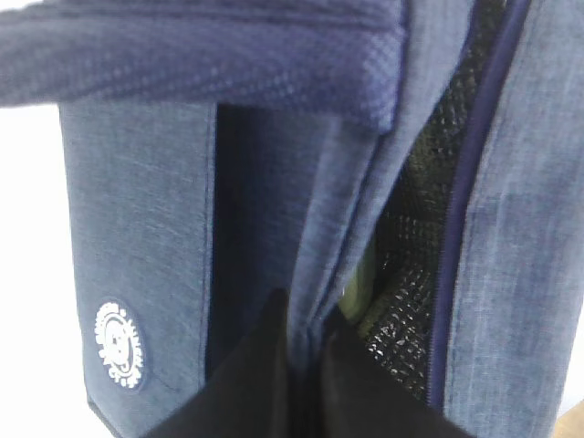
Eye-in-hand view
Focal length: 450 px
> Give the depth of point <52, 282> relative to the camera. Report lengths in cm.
Roughly 23.1 centimetres.
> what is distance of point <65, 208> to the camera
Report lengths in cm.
Roughly 22.7 centimetres.
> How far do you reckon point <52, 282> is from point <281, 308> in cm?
Roughly 17.6 centimetres.
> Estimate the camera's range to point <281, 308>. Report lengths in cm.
Roughly 10.3 centimetres.
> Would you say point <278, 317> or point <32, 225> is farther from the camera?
Point <32, 225>.
